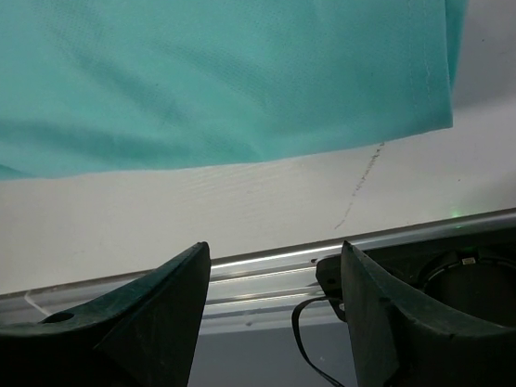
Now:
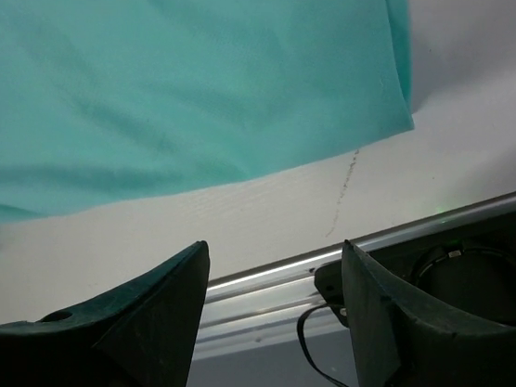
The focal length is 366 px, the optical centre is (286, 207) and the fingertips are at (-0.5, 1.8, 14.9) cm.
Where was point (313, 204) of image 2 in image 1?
[326, 194]
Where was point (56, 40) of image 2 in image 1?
out of view
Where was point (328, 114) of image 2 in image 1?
[360, 99]
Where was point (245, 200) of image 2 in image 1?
[254, 182]
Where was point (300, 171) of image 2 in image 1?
[317, 158]
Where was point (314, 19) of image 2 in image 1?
out of view
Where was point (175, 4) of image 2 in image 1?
out of view
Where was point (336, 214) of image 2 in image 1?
[349, 207]
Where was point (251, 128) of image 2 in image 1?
[271, 105]
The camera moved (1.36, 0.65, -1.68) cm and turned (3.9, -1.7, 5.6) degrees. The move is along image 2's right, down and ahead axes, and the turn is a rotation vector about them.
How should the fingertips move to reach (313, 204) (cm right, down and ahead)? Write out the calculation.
Match in image 1: (326, 194)
Lens distortion: small
Corrected for the turn = (326, 194) rotated by (-3.9, 1.7, -5.6) degrees = (337, 214)
Disparity in x = 337 - 313 = 24 px
Pixels from centre = 337 - 286 = 51 px
Depth = (focal length × move right - pixels from centre × move ahead) / disparity = (366 × 1.36 - 51 × (-1.68)) / 24 = (497.76 - (-85.68)) / 24 = 583.44 / 24 = 24.3 cm
Right of the camera = (x - centre x) × depth / focal length = (313 - 286) × 24.3 / 366 = 1.8 cm
Down from the camera = (y - centre y) × depth / focal length = (204 - 207) × 24.3 / 366 = -0.2 cm
From the fingertips = (right, down, depth) - fingertips = (1.8, -0.2, 24.3) - (-0.5, 1.8, 14.9) = (2.3, -2.0, 9.4) cm
Would closing now pinch that exact spot? no
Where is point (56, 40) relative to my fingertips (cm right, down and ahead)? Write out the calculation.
Match in image 1: out of view, so can't triangulate
Depth ≈ 18.7 cm
Right of the camera ≈ -12.0 cm
Down from the camera ≈ -8.6 cm
From the fingertips = (right, down, depth) - fingertips = (-12.0, -8.6, 18.7) - (-0.5, 1.8, 14.9) = (-11.5, -10.4, 3.8) cm
Would closing now pinch that exact spot? no
